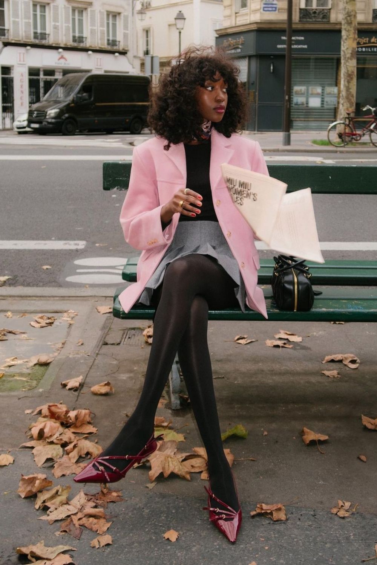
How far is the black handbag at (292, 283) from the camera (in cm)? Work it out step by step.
Opposite edges: (292, 256), (292, 311)
Physical size ≈ 22.8 cm
Size in the image = 311 − 256 = 55 px
Focal length ≈ 740 px
Distance from the camera = focal length × physical size / size in the image = 740 × 22.8 / 55 = 306.8 cm
